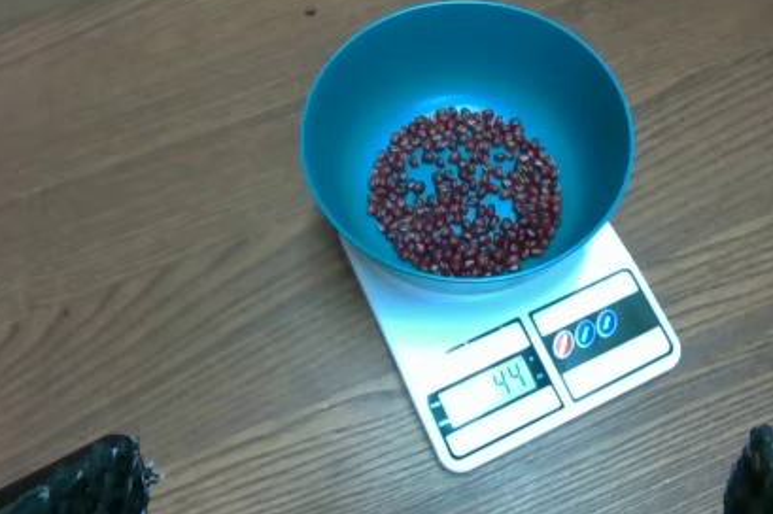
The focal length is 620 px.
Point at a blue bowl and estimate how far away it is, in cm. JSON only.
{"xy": [456, 53], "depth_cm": 36.2}
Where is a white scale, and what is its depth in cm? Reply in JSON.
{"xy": [515, 356], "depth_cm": 34.5}
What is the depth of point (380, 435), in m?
0.346
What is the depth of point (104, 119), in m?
0.434
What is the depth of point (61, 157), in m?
0.421
